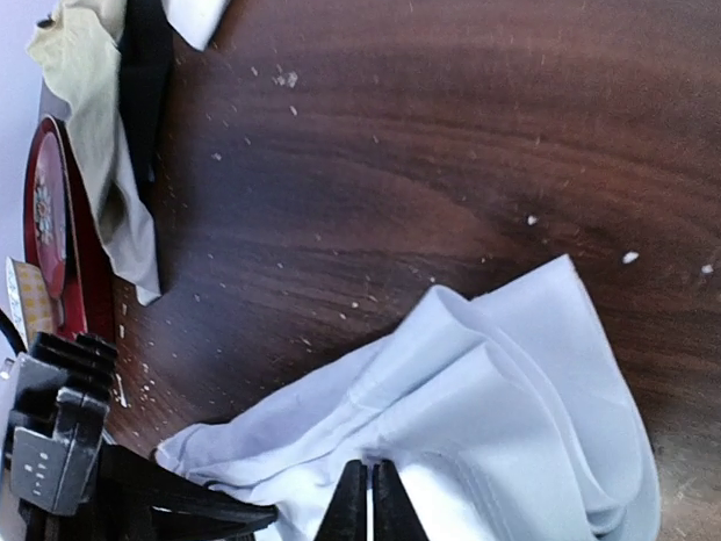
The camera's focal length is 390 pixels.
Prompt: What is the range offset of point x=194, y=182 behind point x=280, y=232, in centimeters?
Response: 3 cm

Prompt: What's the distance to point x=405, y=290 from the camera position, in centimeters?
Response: 12 cm

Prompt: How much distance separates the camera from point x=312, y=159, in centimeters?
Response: 13 cm

